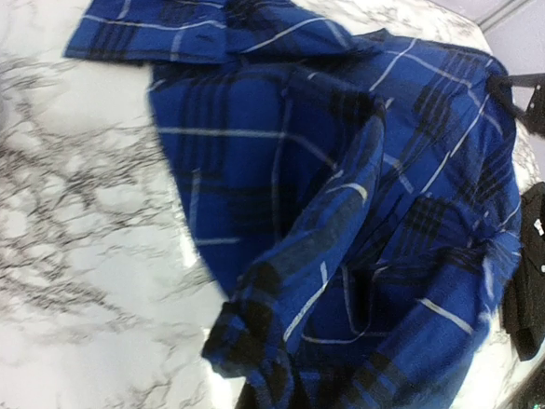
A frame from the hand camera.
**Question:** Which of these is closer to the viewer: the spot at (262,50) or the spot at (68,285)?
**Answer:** The spot at (68,285).

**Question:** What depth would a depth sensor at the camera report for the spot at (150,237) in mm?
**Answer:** Around 221 mm.

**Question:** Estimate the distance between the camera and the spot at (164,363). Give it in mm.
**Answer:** Around 203 mm.

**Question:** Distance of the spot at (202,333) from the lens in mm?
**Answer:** Around 218 mm.

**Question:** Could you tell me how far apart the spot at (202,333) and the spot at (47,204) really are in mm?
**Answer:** Around 154 mm.

